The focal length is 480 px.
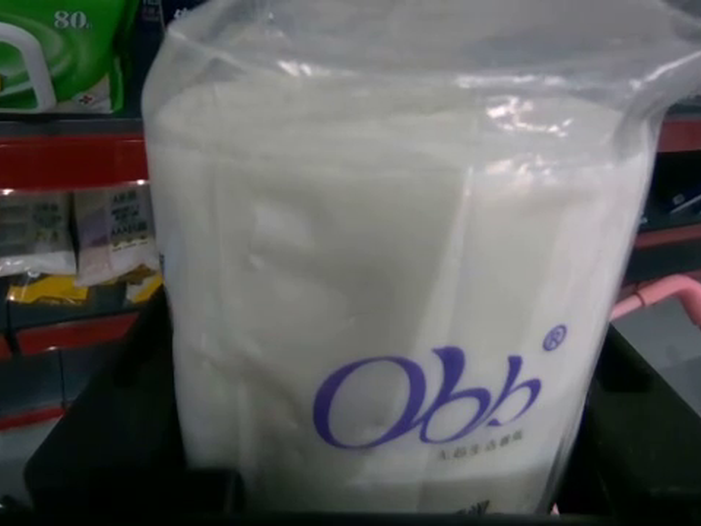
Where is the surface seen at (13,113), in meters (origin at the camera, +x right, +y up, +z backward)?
(-0.202, 0.090, -0.271)

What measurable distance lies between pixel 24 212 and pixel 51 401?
49.2 centimetres

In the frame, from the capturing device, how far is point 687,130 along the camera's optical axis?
0.606 metres

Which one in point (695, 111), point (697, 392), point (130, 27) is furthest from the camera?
point (697, 392)

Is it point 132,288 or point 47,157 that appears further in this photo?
point 132,288

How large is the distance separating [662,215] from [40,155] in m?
1.264

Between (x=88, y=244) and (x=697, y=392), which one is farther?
(x=697, y=392)

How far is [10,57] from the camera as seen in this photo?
0.230 metres

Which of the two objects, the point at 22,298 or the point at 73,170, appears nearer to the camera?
the point at 73,170

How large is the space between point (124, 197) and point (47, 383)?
0.537 meters

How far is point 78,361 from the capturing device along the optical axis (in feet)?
3.124

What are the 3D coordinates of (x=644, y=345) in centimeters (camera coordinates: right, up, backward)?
(101.3, -28.7, -171.0)

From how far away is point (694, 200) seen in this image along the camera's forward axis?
3.703ft

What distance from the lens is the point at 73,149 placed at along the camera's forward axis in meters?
0.293

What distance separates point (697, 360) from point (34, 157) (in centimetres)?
213.7

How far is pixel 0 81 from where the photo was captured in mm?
242

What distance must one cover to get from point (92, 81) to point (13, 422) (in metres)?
0.935

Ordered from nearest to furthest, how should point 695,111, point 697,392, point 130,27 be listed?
point 130,27, point 695,111, point 697,392

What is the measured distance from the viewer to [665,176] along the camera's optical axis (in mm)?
1183

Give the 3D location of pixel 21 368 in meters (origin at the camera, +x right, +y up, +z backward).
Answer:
(-0.667, -0.215, -0.915)

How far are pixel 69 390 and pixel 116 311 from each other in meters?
0.414

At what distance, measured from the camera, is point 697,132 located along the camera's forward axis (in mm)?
619

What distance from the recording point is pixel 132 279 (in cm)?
64.7
